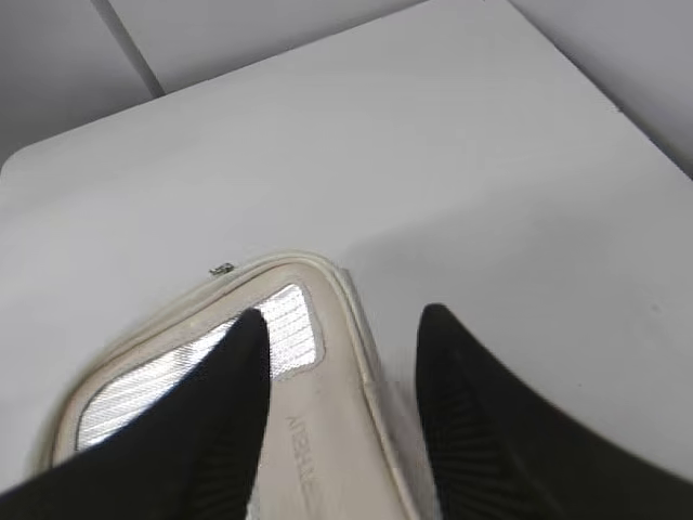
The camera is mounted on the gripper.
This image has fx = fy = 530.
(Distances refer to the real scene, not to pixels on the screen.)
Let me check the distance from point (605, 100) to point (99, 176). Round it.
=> Estimated: 18 inches.
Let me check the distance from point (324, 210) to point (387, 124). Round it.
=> Estimated: 4 inches.
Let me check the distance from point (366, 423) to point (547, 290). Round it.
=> Estimated: 8 inches.
